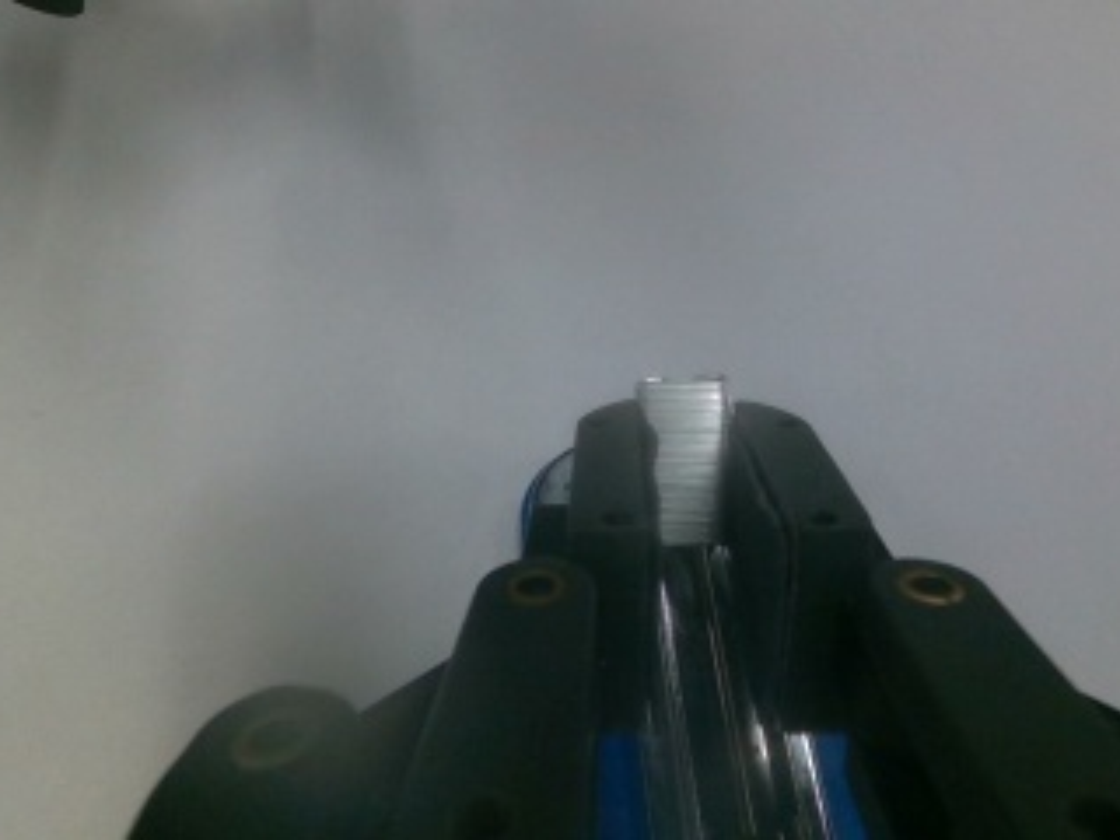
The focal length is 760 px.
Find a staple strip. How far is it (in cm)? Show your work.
Location: (684, 453)
Endpoints: (682, 383), (682, 544)
Size in the image = 544 - 383 = 161 px
Physical size ~ 2.2 cm
Depth = focal length * physical size / size in the image = 760 * 2.2 / 161 = 10.4 cm
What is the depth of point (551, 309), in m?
0.182
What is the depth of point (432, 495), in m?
0.157
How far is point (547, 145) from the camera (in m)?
0.211
